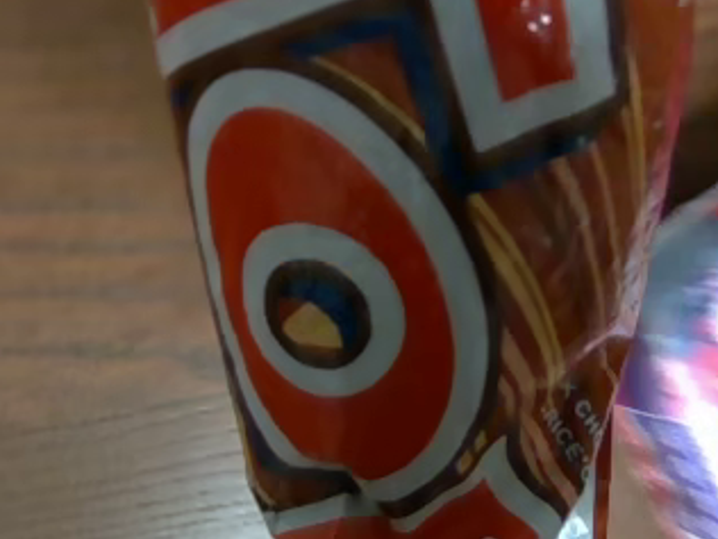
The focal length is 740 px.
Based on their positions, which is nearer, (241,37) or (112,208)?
(241,37)

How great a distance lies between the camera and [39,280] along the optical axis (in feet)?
0.652

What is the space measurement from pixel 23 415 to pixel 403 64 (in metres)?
0.179

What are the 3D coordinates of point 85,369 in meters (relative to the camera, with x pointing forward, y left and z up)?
(0.202, 0.072, -0.027)

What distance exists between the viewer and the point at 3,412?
20.0cm

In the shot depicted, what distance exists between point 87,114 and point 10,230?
0.035m

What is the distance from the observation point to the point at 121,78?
19.7 cm

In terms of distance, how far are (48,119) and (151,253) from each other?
4.1cm

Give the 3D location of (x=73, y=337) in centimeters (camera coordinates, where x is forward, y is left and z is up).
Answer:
(20.1, 7.4, -1.8)

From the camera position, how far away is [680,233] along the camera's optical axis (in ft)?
0.553

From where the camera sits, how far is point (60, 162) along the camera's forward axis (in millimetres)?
197

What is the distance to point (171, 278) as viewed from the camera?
7.97 inches

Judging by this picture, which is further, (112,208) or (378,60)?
(112,208)

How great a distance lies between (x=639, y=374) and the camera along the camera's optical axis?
0.165m

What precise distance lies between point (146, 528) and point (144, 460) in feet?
0.065

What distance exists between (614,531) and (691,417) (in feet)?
0.268

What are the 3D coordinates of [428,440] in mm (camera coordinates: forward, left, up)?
(60, -6, -14)

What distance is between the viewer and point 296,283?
61 millimetres

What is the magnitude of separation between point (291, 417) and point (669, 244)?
5.13 inches

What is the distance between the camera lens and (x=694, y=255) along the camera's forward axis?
0.531 ft

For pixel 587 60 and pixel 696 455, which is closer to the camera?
pixel 587 60

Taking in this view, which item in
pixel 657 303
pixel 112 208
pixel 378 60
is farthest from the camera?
pixel 112 208

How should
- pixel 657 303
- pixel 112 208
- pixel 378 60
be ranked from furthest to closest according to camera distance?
pixel 112 208 > pixel 657 303 > pixel 378 60
